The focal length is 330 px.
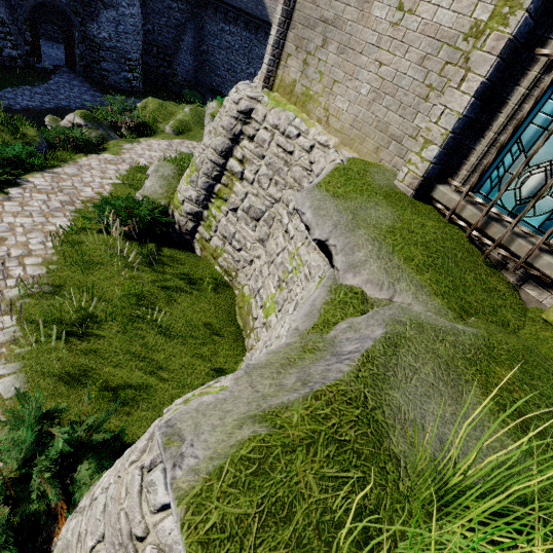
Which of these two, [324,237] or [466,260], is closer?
[324,237]

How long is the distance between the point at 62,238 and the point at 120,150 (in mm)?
7800

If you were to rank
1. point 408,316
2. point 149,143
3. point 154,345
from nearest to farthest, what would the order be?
point 408,316 < point 154,345 < point 149,143

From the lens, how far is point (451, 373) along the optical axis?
2674 mm

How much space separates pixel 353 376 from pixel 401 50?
585cm

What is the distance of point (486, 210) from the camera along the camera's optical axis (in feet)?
15.7

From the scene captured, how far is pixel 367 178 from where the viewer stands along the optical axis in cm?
542

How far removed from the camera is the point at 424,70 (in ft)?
17.8

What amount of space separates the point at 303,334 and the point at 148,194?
8.51m

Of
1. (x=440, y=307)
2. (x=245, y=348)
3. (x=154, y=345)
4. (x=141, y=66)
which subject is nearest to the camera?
(x=440, y=307)

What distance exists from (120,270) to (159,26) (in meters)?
31.3

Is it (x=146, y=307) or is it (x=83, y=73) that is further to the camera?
(x=83, y=73)

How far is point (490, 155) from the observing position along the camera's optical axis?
4.67 metres

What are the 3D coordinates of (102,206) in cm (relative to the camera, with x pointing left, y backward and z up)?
(452, -882, 181)

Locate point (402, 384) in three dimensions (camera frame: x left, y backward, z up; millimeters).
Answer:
(-939, -2383, -810)

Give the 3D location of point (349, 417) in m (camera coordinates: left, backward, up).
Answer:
(-0.46, -2.01, -0.89)

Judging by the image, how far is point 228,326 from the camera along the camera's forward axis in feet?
25.8

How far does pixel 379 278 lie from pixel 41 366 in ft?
19.4

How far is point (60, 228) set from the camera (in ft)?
28.9

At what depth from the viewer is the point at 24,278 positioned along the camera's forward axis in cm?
714

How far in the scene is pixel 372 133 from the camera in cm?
631

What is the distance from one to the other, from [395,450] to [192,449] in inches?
47.2

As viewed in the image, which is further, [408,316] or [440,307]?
[440,307]
